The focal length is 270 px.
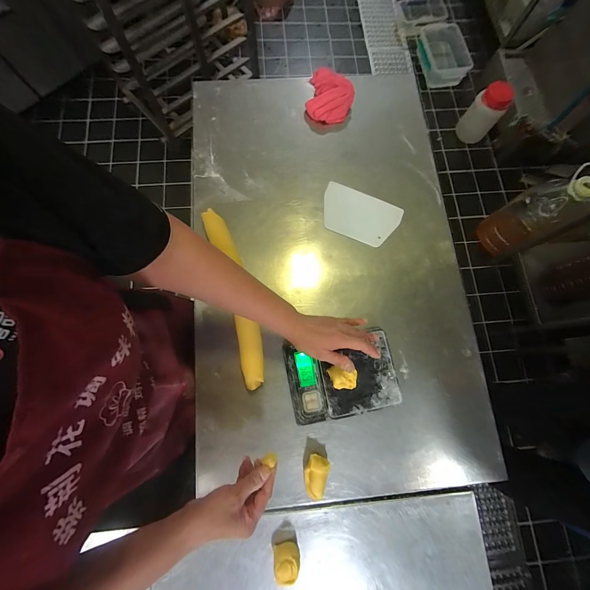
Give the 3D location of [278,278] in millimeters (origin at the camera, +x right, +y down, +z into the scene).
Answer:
(-35, -37, 601)

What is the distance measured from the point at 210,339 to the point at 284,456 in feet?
0.88

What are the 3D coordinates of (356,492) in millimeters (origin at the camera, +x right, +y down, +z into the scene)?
(114, 366, 505)

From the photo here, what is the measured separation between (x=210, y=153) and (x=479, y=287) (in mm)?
1408

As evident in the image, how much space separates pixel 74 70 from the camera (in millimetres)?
1342

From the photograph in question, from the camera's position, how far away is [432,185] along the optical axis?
66.5 centimetres

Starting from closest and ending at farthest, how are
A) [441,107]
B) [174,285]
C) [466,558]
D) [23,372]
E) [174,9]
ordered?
[23,372], [174,285], [466,558], [174,9], [441,107]

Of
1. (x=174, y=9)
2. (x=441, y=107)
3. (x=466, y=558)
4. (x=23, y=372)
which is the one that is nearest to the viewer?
(x=23, y=372)

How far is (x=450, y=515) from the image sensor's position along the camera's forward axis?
19.68 inches

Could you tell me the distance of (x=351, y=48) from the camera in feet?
5.54

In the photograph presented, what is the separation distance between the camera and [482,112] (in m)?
1.44

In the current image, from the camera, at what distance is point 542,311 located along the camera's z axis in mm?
1242

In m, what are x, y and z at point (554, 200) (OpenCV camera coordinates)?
(1.049, -0.382, 1.098)

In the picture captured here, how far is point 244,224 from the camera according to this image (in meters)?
0.62

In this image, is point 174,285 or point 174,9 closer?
point 174,285

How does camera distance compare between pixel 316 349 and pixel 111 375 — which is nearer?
pixel 111 375

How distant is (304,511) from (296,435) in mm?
127

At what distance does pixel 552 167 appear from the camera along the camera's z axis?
56.56 inches

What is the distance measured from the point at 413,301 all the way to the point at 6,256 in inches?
23.72

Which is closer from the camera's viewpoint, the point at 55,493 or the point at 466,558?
the point at 55,493

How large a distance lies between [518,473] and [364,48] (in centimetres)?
226.9

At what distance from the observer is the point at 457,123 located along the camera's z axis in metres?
1.55

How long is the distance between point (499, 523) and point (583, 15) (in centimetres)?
226.9
